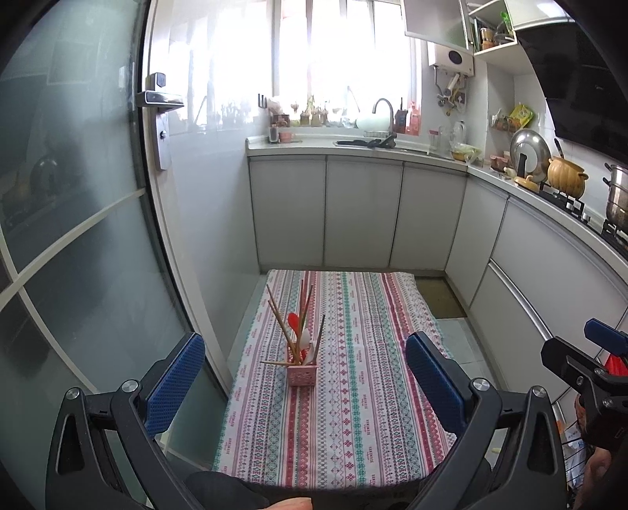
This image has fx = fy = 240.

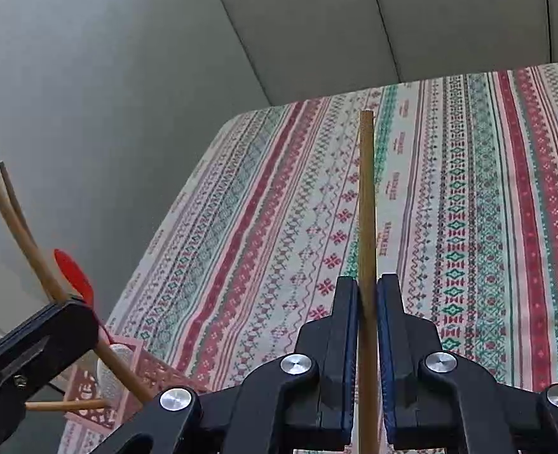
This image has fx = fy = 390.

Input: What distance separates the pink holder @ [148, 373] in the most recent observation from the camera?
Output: ~10.3 inches
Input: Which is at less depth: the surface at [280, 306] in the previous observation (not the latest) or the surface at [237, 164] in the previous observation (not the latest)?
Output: The surface at [280, 306] in the previous observation (not the latest)
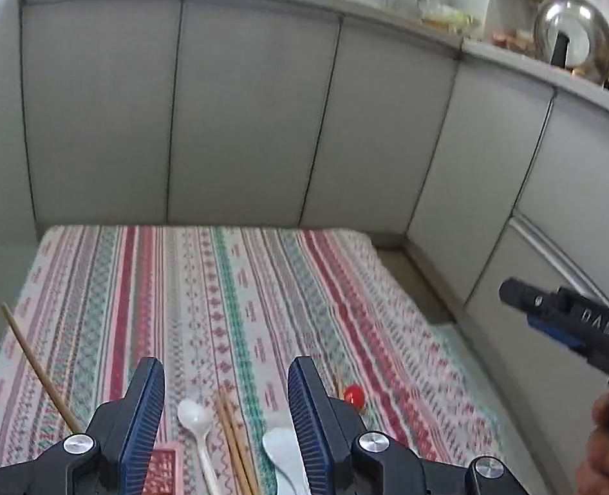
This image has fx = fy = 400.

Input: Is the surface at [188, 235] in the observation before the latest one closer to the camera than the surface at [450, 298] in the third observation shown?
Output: Yes
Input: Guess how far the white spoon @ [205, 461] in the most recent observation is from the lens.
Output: ~13.1 inches
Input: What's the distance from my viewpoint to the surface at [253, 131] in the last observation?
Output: ~40.5 inches
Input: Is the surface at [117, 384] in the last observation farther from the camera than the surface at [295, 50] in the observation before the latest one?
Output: No
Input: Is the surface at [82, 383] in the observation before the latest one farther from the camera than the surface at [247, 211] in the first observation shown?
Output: No
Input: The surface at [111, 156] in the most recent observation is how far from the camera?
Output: ~37.0 inches
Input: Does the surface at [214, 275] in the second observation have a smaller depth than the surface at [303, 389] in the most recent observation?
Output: No
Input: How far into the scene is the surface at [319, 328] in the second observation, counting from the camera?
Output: ~3.9 inches
